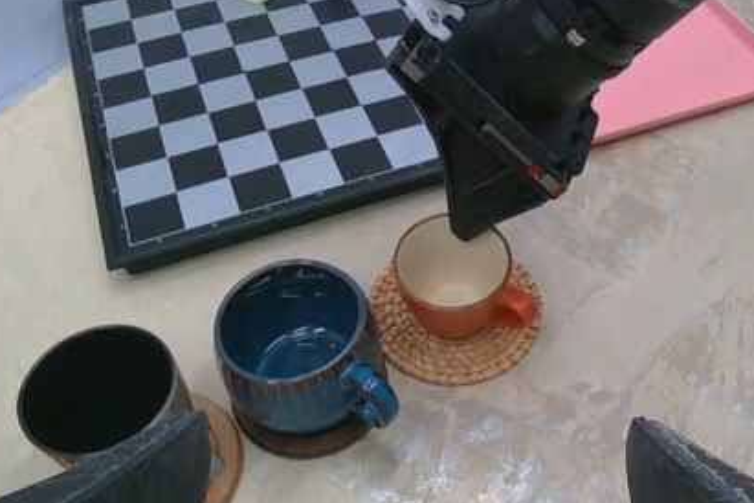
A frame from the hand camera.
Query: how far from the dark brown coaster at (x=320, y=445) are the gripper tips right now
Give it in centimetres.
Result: 25.3
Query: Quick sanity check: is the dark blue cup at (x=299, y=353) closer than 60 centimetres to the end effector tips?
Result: yes
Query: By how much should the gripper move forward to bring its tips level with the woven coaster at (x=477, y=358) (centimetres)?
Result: 18.3
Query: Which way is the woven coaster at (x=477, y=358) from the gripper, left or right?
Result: right
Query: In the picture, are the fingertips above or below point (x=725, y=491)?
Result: above
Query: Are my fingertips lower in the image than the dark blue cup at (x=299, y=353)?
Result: yes
